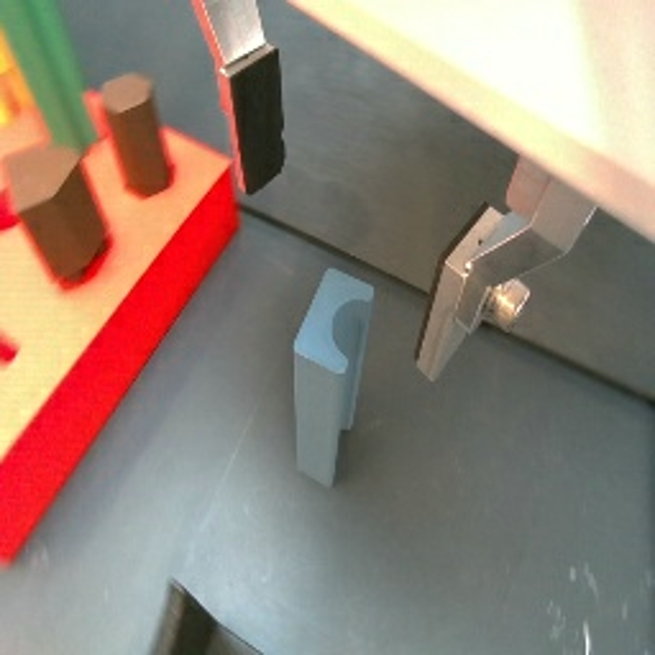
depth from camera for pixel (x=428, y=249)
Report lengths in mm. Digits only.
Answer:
296
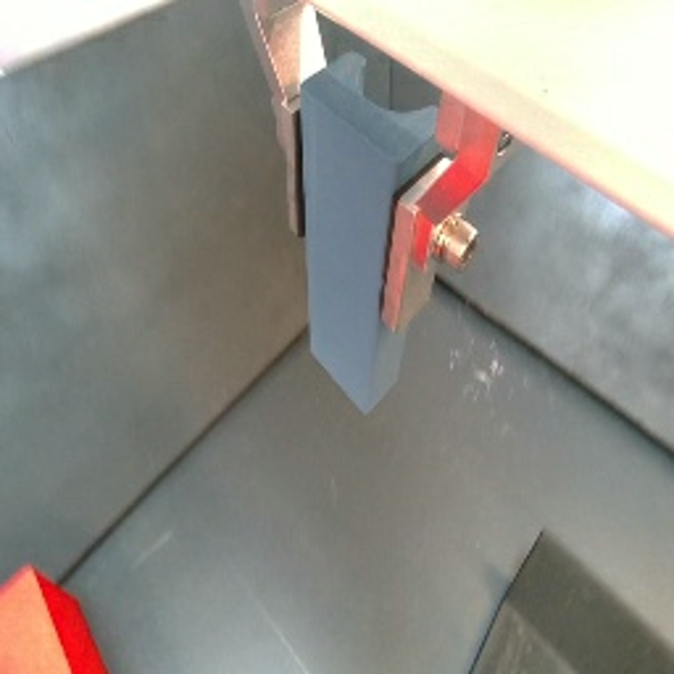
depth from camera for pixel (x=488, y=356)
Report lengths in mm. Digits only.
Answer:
344
